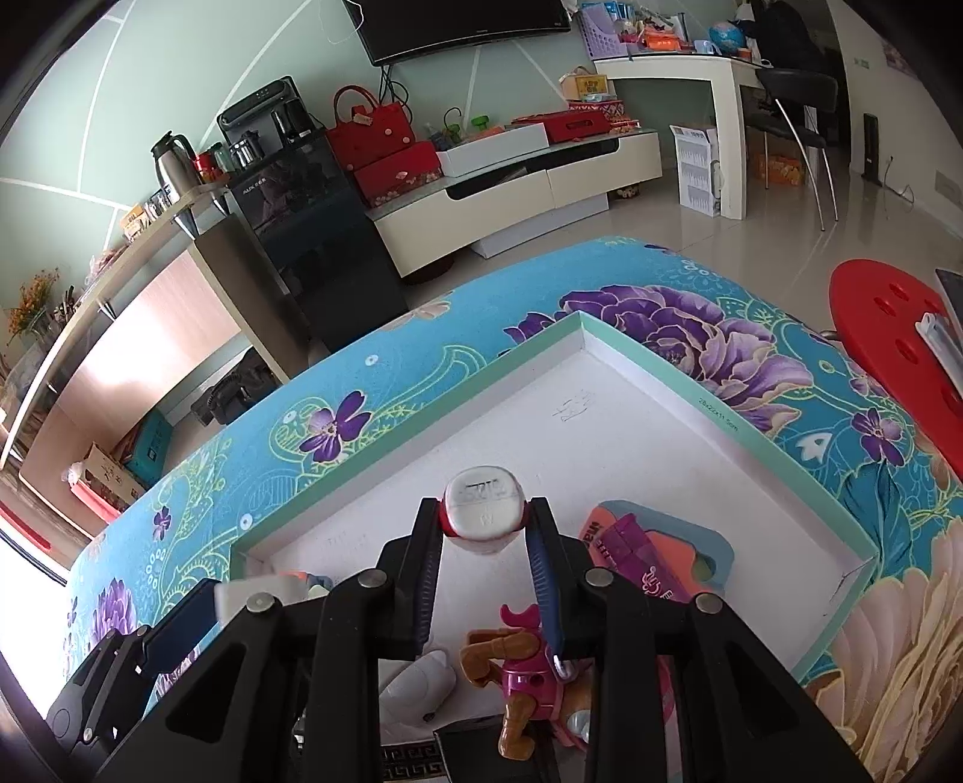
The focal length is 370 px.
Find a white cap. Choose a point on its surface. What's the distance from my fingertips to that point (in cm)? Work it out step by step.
Where the fingertips would meet: pixel (482, 516), depth ≈ 12.9 cm
White cap: pixel (482, 512), depth ≈ 9.7 cm
Ahead = object depth - fingertip depth = 9.7 - 12.9 = -3.2 cm
Right of the fingertips ≈ 0.0 cm
Down from the fingertips ≈ -1.0 cm
Total distance = √(ahead² + right² + down²) = √((-3.2)² + 0.0² + (-1.0)²) = 3.4 cm
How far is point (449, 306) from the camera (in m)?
0.326
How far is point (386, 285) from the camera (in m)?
1.146
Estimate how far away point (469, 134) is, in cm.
121.8
